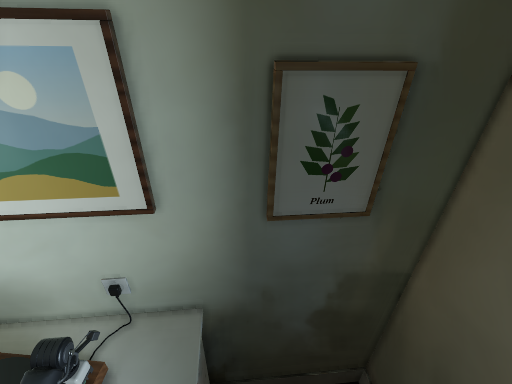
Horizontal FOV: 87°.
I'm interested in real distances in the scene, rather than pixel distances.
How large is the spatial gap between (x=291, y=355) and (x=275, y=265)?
2.292 ft

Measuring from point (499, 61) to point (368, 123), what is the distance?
34.5 cm

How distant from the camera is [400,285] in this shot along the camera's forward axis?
1.152 metres

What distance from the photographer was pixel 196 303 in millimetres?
1081

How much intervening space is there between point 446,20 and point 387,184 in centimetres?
43.5

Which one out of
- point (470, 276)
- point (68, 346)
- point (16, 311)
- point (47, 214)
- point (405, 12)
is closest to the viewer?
point (405, 12)

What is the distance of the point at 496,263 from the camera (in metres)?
0.755

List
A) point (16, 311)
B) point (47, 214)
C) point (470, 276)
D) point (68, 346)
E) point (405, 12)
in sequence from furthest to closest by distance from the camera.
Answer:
point (16, 311), point (470, 276), point (47, 214), point (68, 346), point (405, 12)

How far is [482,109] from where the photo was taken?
0.740 metres

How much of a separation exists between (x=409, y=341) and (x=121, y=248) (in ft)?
3.964

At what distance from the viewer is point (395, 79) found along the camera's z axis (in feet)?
2.134

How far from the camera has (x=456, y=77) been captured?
684 mm

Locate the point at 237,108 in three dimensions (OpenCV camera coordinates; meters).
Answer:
(-0.046, -0.207, 0.672)

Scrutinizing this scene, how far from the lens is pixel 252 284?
1051mm

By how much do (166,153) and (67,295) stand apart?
27.67 inches

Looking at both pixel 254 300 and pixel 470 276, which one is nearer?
pixel 470 276

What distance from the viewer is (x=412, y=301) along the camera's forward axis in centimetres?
111.9

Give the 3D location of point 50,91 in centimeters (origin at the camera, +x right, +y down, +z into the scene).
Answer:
(-44.7, -21.9, 59.0)

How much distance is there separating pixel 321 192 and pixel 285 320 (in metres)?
0.700

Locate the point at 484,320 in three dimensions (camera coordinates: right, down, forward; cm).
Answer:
(67.3, 37.9, 79.8)

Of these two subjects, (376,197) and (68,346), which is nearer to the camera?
(68,346)

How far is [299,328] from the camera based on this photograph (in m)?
1.260

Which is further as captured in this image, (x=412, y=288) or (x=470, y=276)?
(x=412, y=288)
